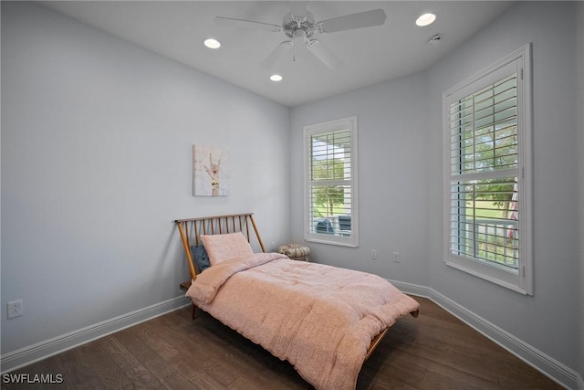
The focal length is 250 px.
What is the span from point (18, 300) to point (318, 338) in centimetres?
228

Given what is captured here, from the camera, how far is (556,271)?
1.78m

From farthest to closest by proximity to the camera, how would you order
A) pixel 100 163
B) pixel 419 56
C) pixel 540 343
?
1. pixel 419 56
2. pixel 100 163
3. pixel 540 343

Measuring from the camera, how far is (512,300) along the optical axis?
210cm

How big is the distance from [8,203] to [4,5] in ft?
4.90

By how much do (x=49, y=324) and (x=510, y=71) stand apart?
433cm

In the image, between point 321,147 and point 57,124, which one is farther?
point 321,147

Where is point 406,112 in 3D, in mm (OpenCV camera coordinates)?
(1502, -1077, 3320)

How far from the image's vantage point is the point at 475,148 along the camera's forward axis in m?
2.43

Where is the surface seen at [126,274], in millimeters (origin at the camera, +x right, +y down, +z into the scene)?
(-1650, 791, 2521)

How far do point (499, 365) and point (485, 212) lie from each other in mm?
1220

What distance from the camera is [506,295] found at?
2.14 m

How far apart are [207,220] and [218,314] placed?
1300 millimetres

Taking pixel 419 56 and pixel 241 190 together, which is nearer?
pixel 419 56

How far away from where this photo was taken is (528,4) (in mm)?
1945

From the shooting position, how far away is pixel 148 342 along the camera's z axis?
7.41ft

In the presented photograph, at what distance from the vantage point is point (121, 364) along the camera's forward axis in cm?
195

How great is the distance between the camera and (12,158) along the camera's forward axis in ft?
6.27

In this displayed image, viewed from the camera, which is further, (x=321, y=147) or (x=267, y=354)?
(x=321, y=147)

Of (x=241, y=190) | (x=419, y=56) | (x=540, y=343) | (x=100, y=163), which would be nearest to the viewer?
(x=540, y=343)

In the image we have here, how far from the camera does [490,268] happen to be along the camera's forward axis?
229 centimetres

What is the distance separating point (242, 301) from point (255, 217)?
1822 mm

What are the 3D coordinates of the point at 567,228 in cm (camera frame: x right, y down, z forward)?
(187, 23, 172)
